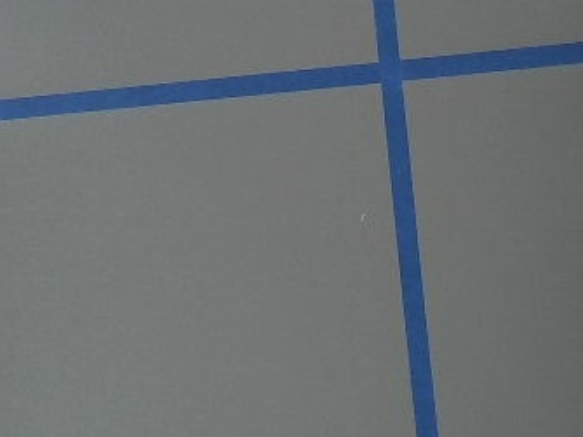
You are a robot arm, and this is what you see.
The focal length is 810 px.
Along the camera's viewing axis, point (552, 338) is 373 mm out.
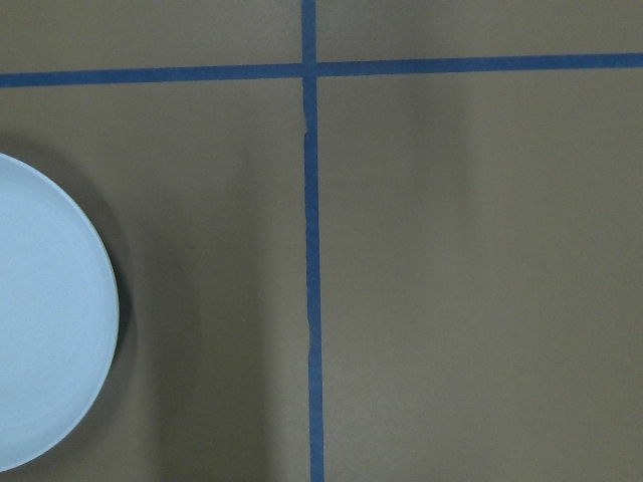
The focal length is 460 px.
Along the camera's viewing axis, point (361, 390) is 339 mm out.
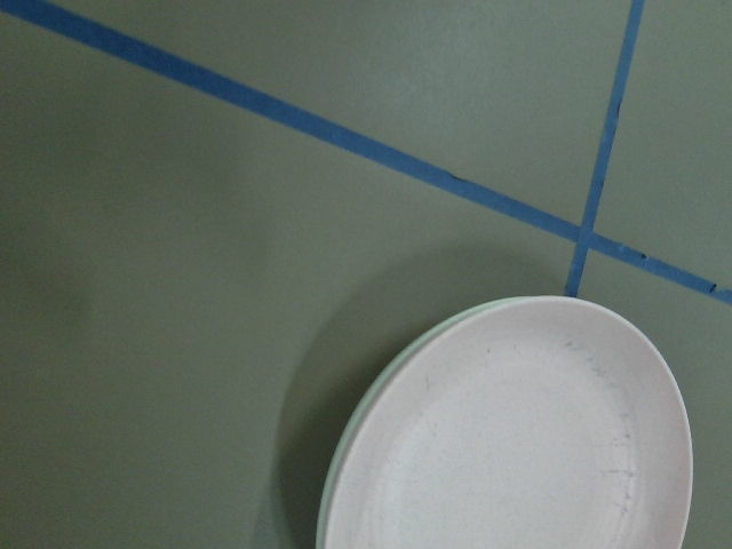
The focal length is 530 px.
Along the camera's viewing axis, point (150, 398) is 229 mm out.
